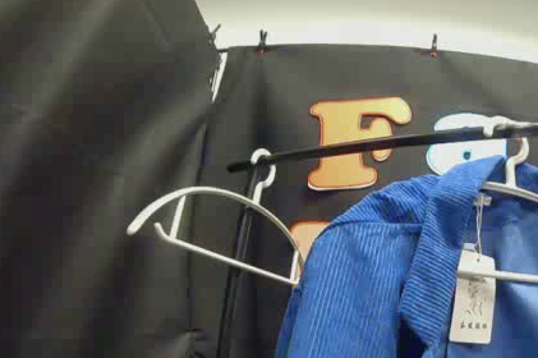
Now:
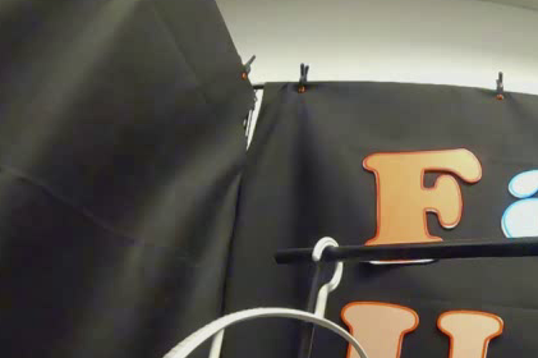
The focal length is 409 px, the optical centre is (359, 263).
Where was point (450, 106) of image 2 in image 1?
[388, 63]
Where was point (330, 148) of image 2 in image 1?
[283, 99]
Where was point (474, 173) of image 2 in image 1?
[404, 116]
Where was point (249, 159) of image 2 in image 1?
[215, 109]
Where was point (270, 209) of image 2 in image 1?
[231, 150]
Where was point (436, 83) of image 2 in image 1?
[377, 44]
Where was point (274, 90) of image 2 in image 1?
[237, 52]
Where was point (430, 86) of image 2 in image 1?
[371, 47]
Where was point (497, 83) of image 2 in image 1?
[432, 43]
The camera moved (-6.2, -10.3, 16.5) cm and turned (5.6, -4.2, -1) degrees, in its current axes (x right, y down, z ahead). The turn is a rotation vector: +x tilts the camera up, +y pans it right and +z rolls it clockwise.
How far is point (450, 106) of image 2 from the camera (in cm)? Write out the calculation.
Same point in image 1: (388, 63)
Lens distortion: too large to triangulate
Depth by eye ~ 102.9 cm
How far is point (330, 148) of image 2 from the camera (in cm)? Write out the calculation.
Same point in image 1: (283, 99)
Lens distortion: too large to triangulate
Depth by eye ~ 101.0 cm
